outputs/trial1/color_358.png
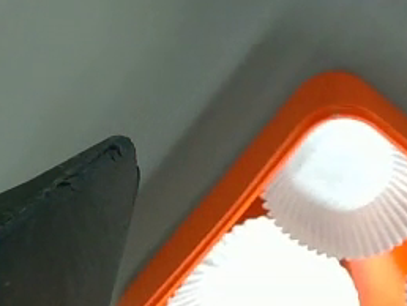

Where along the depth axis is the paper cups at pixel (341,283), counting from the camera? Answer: 30.1 cm.
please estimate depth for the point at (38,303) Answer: 10.8 cm.
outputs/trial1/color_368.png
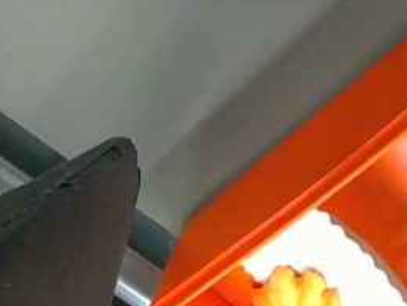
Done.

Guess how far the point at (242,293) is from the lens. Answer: 29.0 cm.
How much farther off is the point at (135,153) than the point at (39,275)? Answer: 4.9 cm.
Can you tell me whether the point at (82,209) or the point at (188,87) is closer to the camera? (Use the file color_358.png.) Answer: The point at (82,209).
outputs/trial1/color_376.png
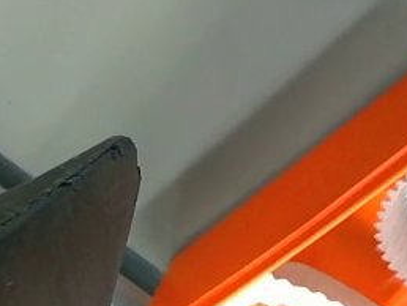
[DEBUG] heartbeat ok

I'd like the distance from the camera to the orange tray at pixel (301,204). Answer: 21.7 cm.
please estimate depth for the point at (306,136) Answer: 24.6 cm.
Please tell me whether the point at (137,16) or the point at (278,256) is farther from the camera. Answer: The point at (137,16).
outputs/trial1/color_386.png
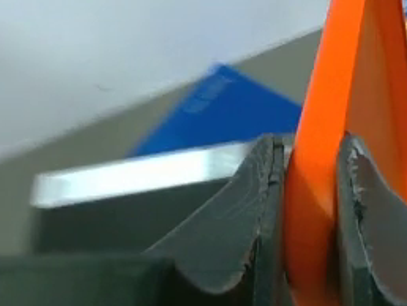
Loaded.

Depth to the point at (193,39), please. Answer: 70.3 cm.
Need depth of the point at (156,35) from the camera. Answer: 69.6 cm.
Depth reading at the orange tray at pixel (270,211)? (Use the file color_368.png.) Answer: 20.8 cm.
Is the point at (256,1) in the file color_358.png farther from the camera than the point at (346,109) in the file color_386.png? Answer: Yep.
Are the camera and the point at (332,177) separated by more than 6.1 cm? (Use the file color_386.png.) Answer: Yep.
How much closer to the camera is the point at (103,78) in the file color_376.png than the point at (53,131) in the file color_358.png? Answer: 5.2 cm.
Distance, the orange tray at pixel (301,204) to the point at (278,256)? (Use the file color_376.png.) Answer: 2.1 cm.
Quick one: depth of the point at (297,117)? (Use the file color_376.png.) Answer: 24.3 cm.
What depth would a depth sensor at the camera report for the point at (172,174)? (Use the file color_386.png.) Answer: 63.3 cm.
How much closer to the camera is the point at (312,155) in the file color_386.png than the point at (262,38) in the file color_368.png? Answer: 9.7 cm.
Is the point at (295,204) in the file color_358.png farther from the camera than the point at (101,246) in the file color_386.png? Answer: Nope.
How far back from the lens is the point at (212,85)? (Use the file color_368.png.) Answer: 24.3 cm.
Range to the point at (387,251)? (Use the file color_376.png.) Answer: 22.9 cm.
